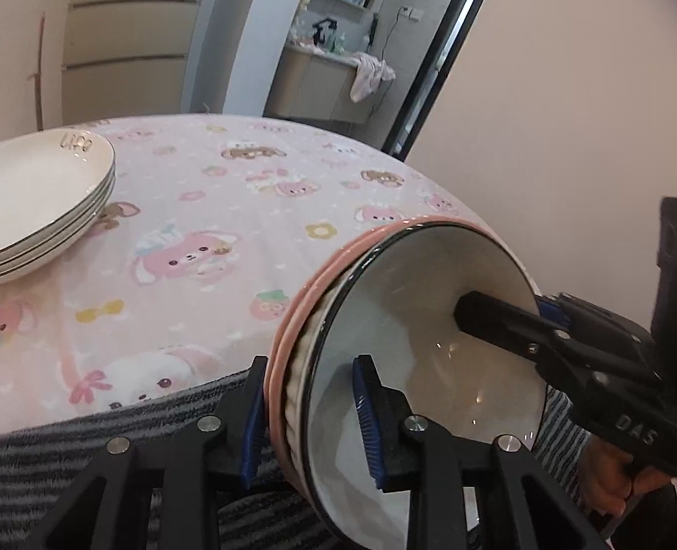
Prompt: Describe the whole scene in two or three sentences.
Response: A table covered in a pink cloth with cartoon animals has a stack of white plates on its left side. In front, black grippers with blue on the inside of the jaws are at a tilted stack of white and pink dishes, and a hand is visible at the lower right. Behind the table are a plain wall, beige drawers and a counter with a light cloth hanging from it.

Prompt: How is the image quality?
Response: The picture is a little soft and grainy with dim indoor light, but the main objects are easy to make out.

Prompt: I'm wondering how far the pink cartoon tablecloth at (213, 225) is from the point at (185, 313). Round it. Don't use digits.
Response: Ten centimetres.

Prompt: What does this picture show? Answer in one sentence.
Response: Black gripper jaws are around a tilted stack of round dishes at the edge of a table with a pink cartoon tablecloth.

